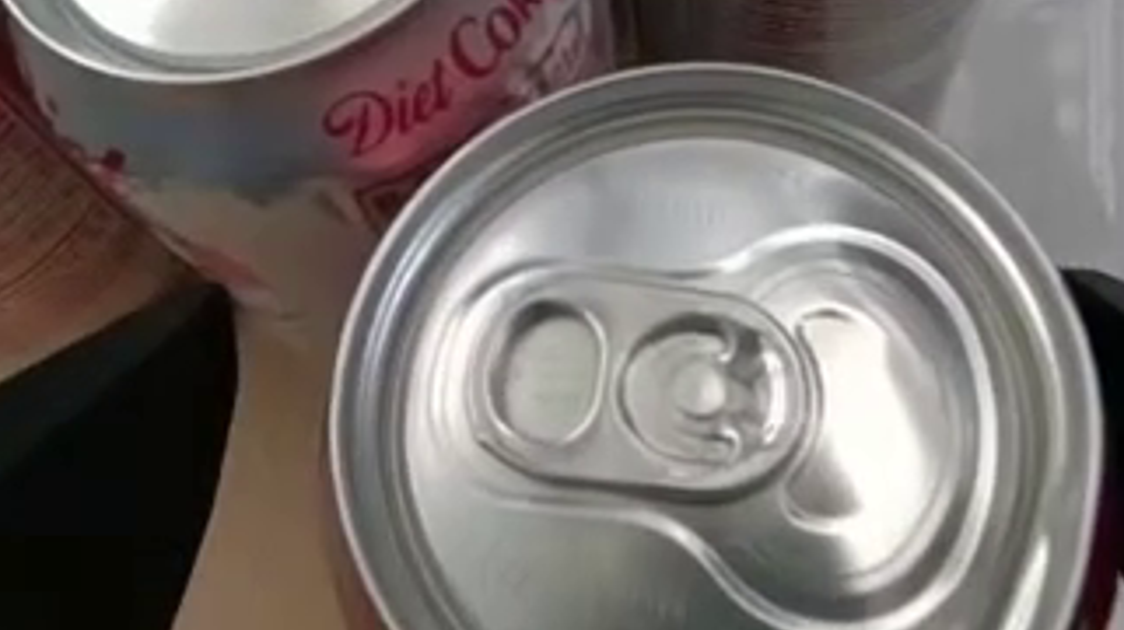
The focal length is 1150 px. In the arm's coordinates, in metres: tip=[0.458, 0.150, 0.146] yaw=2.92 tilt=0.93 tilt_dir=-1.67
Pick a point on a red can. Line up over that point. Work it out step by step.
Red can: at (723, 446)
Spot straight below the gripper: (630, 350)
Gap right in the picture ≈ 0.008 m
Gap up in the picture ≈ -0.016 m
Picture right, in the arm's axes = (cos(yaw), sin(yaw)) = (cos(2.92), sin(2.92)) = (-0.976, 0.220)
Picture up, in the arm's axes = (-sin(yaw), cos(yaw)) = (-0.220, -0.976)
Move = gap right · picture right + gap up · picture up = 0.008 · (-0.976, 0.220) + (-0.016) · (-0.220, -0.976) = (-0.004, 0.017) m
Target = tip + move = (0.458, 0.150) + (-0.004, 0.017) = (0.454, 0.167) m
Distance to move = √((-0.004)² + 0.017²) = 0.017 m
Already lined up (within 0.02 m)? 0.017 < 0.02, so yes
